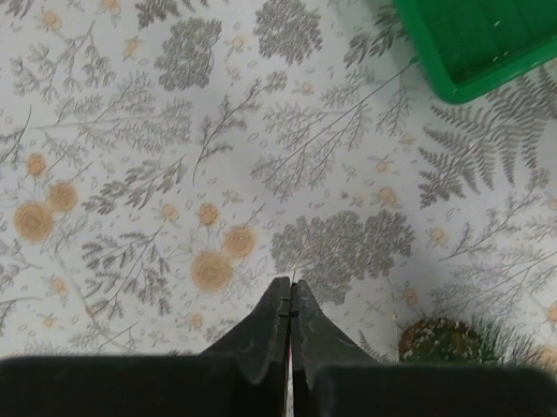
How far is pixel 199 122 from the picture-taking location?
1.277 feet

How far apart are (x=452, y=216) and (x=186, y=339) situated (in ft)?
0.919

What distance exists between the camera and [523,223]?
1.200ft

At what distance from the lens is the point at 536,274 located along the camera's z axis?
0.368m

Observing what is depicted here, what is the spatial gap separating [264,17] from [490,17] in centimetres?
19.2

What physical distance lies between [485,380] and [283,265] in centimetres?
36.4

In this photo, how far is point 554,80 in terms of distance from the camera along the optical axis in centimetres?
35.2

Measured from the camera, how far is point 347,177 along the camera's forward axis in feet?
1.244

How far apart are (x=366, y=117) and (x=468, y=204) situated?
12.0 centimetres

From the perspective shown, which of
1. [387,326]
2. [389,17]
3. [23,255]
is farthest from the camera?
[23,255]

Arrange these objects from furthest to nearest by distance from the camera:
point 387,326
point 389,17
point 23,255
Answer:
1. point 23,255
2. point 387,326
3. point 389,17

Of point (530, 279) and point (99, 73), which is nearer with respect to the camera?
point (530, 279)

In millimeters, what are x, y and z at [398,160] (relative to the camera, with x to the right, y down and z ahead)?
(108, -43, 373)

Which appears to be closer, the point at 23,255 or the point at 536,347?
the point at 536,347

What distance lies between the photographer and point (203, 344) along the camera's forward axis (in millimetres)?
410

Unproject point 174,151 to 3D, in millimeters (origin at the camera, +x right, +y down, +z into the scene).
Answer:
(-96, -52, 394)

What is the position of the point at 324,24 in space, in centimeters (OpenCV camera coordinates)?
(4.0, -16.0, 36.9)

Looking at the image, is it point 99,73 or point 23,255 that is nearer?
point 99,73

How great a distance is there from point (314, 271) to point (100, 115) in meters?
0.248

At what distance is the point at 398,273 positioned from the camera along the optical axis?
1.254 ft

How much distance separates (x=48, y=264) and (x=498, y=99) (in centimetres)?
44.9

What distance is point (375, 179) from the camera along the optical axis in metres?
0.377

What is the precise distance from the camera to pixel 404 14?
0.998 ft
